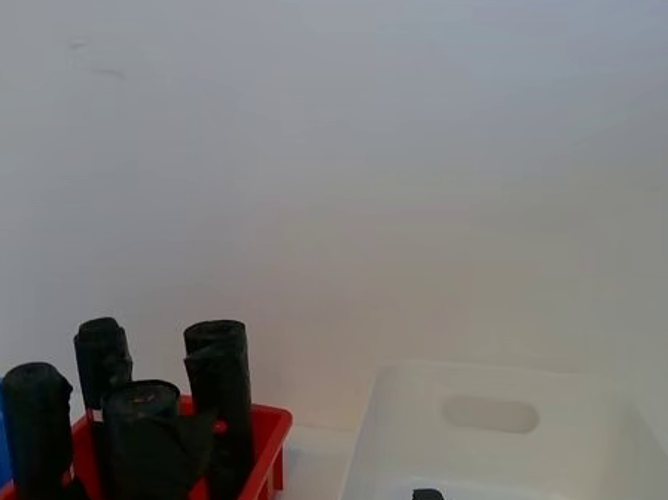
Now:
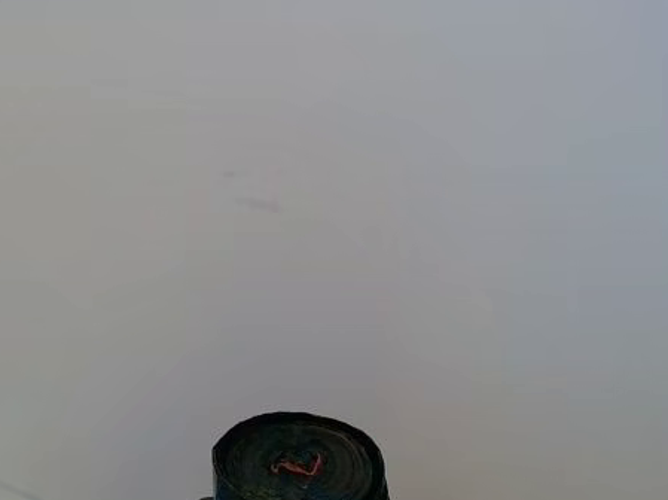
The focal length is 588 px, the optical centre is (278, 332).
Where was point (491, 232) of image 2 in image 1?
[288, 75]
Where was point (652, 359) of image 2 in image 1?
[404, 156]
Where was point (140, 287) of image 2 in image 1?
[11, 161]
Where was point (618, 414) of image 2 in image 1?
[388, 199]
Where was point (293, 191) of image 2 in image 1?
[131, 57]
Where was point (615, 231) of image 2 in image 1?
[370, 64]
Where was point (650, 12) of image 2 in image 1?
out of view
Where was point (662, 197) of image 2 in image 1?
[396, 35]
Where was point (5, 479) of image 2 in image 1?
out of view
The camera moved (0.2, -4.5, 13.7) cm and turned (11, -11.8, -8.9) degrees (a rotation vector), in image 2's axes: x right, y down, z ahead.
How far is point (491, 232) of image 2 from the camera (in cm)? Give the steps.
Same point in image 1: (288, 75)
Lens distortion: small
Without the rotation = (288, 75) rotated by (-11, 11.8, 8.9) degrees = (437, 208)
Disparity in x = 437 − 491 = -54 px
Pixels from centre = 437 − 278 = 159 px
Depth = (focal length × move right − pixels from centre × move ahead) ÷ disparity = (588 × 0.2 − 159 × 13.7) ÷ (-54) = (117.6 − 2178.3) ÷ (-54) = -2060.7 ÷ (-54) = 38.2 cm
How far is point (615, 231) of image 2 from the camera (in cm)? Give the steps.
Same point in image 1: (370, 64)
Lens distortion: small
Without the rotation = (370, 64) rotated by (-11, 11.8, 8.9) degrees = (522, 205)
Disparity in x = 522 − 615 = -93 px
Pixels from centre = 522 − 278 = 244 px
Depth = (focal length × move right − pixels from centre × move ahead) ÷ disparity = (588 × 0.2 − 244 × 13.7) ÷ (-93) = (117.6 − 3342.8) ÷ (-93) = -3225.2 ÷ (-93) = 34.7 cm
